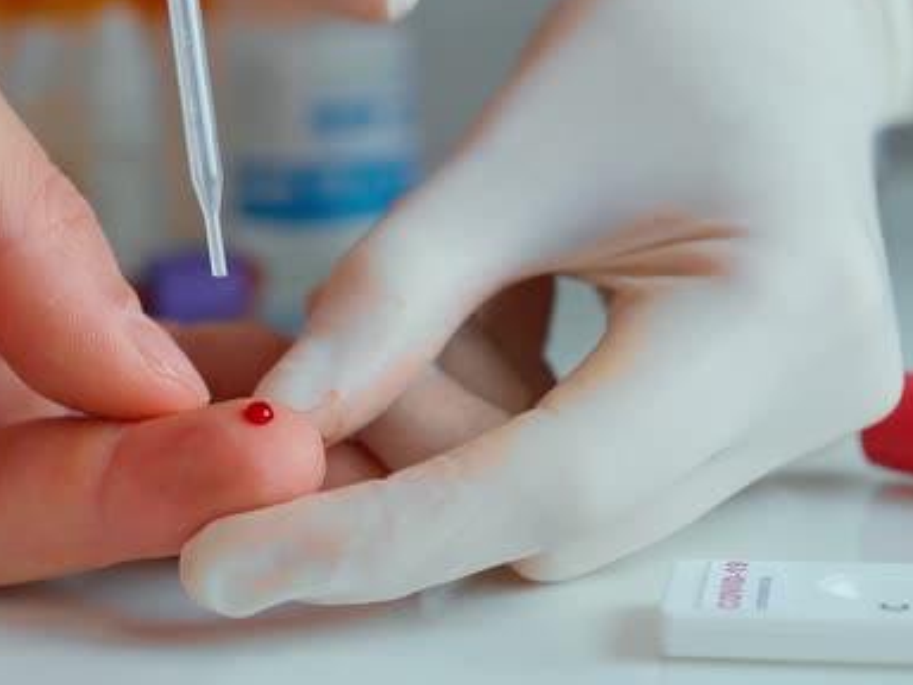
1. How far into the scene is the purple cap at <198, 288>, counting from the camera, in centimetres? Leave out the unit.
47.8
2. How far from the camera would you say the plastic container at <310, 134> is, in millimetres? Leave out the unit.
524
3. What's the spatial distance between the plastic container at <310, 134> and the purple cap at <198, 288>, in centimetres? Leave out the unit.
5.8
